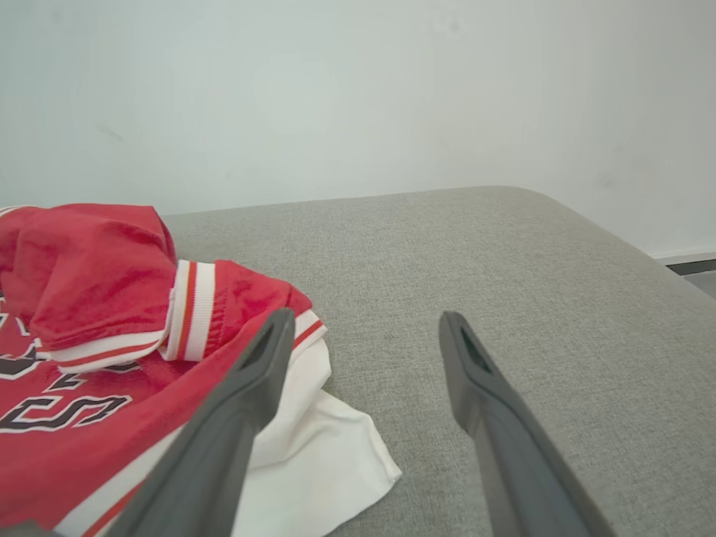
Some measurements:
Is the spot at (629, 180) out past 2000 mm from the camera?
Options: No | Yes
No
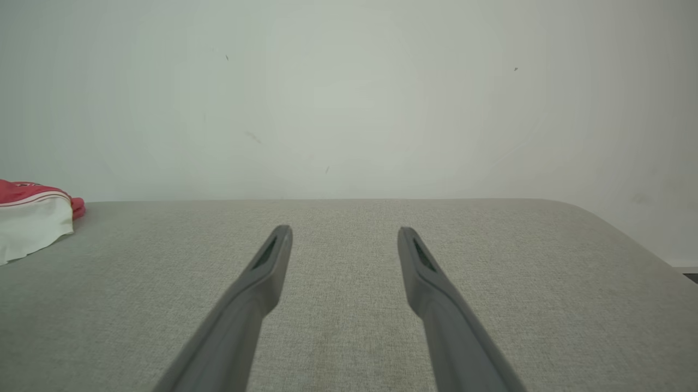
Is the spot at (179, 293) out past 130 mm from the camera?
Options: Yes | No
Yes
